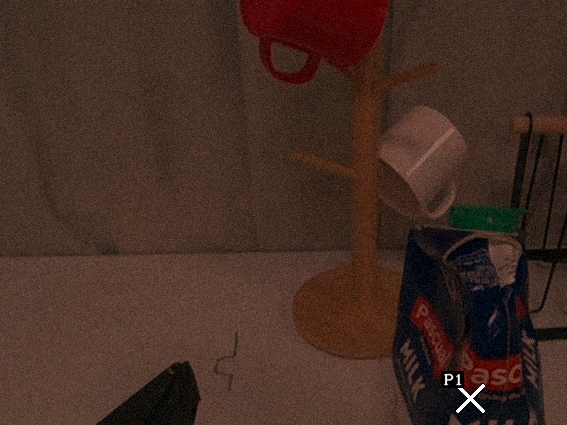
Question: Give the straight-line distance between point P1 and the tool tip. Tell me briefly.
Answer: 14.3cm.

